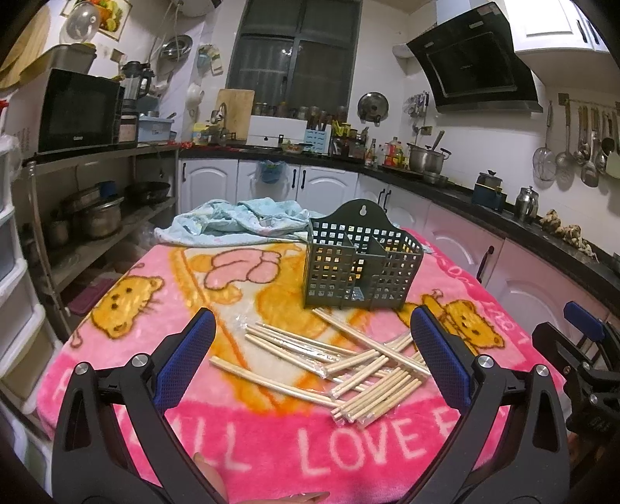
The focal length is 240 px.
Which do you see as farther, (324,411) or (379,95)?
(379,95)

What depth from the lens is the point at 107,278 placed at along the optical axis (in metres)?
0.664

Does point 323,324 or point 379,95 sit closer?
point 323,324

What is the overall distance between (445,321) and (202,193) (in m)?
1.553

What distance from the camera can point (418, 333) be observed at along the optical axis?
3.91 inches

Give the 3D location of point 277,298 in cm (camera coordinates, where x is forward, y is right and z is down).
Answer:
(37.2, -5.1, 8.1)

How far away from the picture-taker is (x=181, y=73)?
1290 mm

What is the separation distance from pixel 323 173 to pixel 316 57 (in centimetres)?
131.5

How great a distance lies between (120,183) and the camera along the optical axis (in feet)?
3.762

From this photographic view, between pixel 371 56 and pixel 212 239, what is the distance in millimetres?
2296

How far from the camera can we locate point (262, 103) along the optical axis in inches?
72.59

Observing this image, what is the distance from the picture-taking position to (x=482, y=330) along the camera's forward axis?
33.3 cm

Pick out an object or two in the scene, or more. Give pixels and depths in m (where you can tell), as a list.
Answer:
- chopsticks (348, 361): 0.250 m
- dark green slotted basket (360, 264)

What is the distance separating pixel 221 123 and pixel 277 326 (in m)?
1.833

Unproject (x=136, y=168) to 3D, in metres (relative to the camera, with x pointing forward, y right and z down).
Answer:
(1.287, -1.219, -0.548)

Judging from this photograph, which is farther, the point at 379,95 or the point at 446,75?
the point at 379,95

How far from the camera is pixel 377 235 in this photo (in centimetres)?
39.9

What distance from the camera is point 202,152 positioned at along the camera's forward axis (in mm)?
1371
